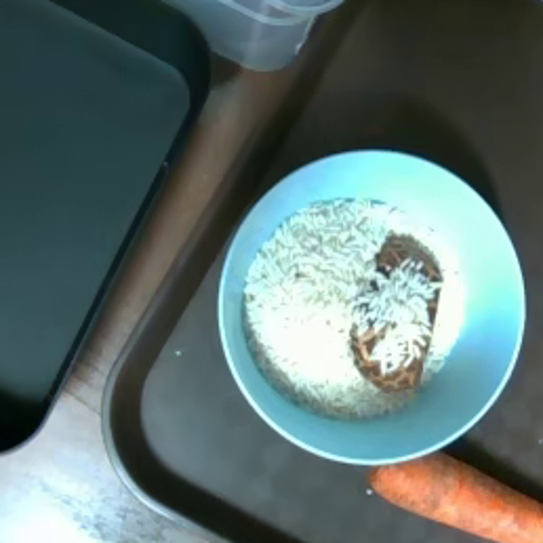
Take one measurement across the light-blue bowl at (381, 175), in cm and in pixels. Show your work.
Real size ≈ 12.2 cm
Opposite edges: (372, 152), (372, 464)
Apparent size = 464 - 152 = 312 px
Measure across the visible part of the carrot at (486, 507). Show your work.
Real size ≈ 2.3 cm
Opposite edges: (477, 534), (496, 483)
Apparent size = √((496 - 477)² + (534 - 483)²) = 54 px
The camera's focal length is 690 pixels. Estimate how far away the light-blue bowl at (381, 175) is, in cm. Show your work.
Depth = focal length · real size / apparent size = 690 · 12.2 / 312 = 27.0 cm
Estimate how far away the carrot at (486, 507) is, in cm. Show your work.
Depth = focal length · real size / apparent size = 690 · 2.3 / 54 = 29.4 cm
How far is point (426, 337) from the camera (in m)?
0.28
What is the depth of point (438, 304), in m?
0.29
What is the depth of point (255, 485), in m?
0.31
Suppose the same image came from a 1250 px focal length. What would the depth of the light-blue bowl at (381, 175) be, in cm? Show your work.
Depth = focal length · real size / apparent size = 1250 · 12.2 / 312 = 48.9 cm
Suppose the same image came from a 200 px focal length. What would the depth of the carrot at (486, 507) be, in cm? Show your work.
Depth = focal length · real size / apparent size = 200 · 2.3 / 54 = 8.5 cm
